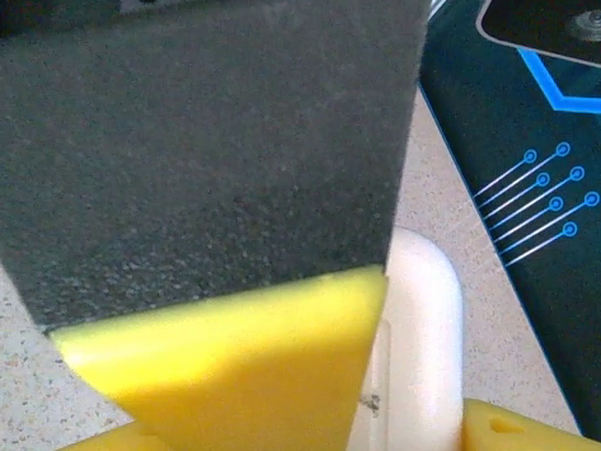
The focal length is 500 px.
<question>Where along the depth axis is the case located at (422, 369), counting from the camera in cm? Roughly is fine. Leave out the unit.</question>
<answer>7</answer>
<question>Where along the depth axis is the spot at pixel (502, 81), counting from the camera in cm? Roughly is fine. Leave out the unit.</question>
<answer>68</answer>
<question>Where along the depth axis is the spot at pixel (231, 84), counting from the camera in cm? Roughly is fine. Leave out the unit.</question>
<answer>4</answer>
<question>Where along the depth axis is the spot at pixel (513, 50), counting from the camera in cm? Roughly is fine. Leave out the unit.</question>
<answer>67</answer>
